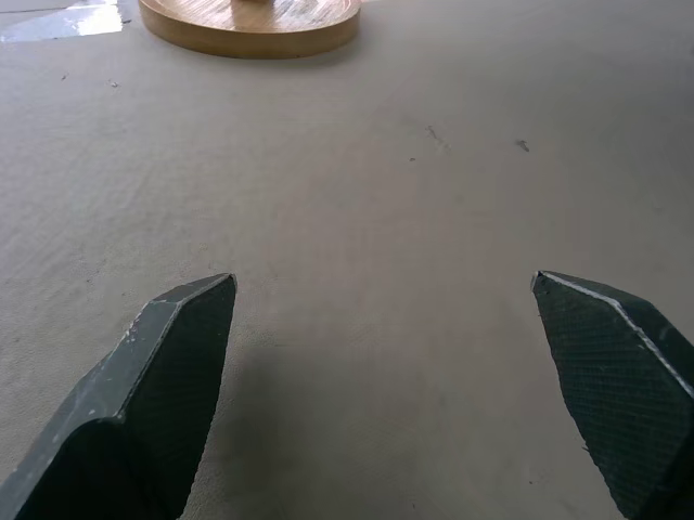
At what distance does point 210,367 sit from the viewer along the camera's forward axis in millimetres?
86

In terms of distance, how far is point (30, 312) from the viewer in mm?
108

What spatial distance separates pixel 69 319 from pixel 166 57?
0.159 m

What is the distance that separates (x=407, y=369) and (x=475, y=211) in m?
0.072

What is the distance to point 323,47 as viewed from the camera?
0.776 feet

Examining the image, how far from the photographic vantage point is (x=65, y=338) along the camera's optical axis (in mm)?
105

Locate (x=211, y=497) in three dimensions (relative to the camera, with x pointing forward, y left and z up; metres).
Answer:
(0.086, 0.028, -0.048)

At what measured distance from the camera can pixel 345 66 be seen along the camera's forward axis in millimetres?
228

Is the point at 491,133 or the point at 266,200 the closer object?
the point at 266,200

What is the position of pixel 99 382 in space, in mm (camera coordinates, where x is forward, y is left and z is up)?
(61, 36, -18)

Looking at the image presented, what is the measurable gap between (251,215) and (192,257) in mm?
25

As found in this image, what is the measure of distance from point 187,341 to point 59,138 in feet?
0.428

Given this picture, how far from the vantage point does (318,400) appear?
10.2 cm

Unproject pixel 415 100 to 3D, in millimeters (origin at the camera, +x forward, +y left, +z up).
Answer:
(209, -34, 79)

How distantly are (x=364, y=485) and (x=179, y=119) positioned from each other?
15.6 cm

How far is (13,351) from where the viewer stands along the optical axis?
101mm

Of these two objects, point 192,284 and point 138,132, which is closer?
point 192,284

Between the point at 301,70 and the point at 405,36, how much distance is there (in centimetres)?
8.4

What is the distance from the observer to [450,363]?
0.111 meters

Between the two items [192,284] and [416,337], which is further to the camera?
[416,337]

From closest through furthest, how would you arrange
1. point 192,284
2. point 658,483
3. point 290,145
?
point 658,483, point 192,284, point 290,145

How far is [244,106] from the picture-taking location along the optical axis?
7.49 inches

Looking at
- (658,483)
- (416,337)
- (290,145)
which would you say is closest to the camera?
(658,483)
